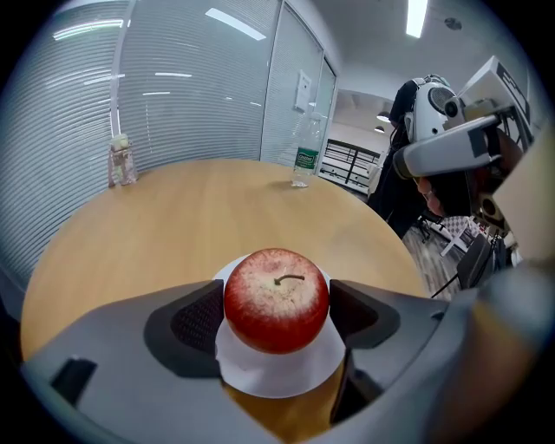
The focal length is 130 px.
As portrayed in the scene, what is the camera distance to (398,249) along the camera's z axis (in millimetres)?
217

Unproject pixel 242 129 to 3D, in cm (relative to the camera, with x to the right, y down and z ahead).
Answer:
(-27.5, -70.8, 87.6)

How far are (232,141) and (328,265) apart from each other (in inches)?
40.68

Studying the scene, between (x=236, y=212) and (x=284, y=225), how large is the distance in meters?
0.099

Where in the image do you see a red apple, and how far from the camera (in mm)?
(277,299), 62 mm

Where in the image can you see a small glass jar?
(122, 159)

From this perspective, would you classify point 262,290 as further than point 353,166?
No

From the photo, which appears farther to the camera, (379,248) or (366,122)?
(366,122)

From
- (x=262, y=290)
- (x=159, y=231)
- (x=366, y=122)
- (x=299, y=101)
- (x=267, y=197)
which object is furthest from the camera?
(x=366, y=122)

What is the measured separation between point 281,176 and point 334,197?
0.205 meters

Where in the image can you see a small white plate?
(277, 380)

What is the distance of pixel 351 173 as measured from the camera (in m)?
2.768

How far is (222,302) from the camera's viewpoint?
71mm

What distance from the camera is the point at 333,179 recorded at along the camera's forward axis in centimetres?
303.6

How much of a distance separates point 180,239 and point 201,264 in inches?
2.51

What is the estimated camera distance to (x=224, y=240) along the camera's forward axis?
0.187 meters

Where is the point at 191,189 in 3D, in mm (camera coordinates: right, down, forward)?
(-231, -84, 307)

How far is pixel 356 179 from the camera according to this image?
273.2 cm

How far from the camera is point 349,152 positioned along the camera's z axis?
277.1 centimetres

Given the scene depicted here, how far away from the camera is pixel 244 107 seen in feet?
2.575
